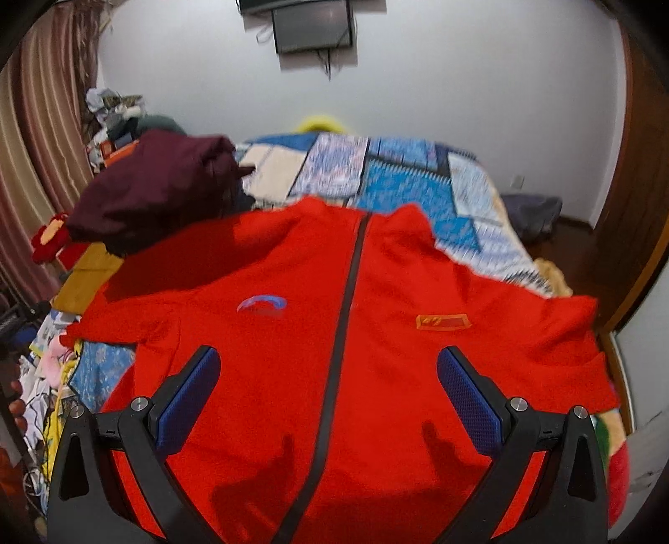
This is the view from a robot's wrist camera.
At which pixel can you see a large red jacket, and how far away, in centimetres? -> (x=292, y=334), 27.5 cm
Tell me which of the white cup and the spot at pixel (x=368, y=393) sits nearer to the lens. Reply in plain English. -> I don't see a white cup.
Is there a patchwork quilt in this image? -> Yes
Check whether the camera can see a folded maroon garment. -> Yes
